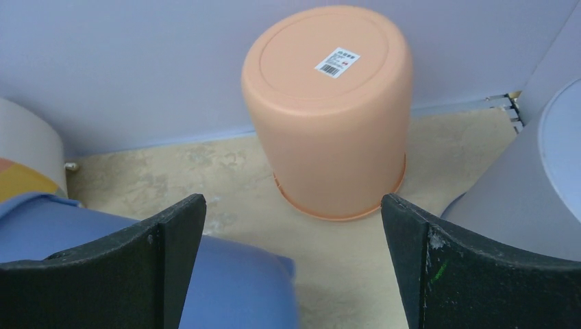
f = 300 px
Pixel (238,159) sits 60.0 cm from the camera.
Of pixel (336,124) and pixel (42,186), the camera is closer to pixel (336,124).
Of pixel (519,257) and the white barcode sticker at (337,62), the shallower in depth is pixel (519,257).
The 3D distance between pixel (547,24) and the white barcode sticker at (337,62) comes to 37.3 cm.
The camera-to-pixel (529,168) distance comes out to 21.9 cm.
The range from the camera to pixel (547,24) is 44.6 cm.
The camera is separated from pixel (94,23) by 44.3 cm.
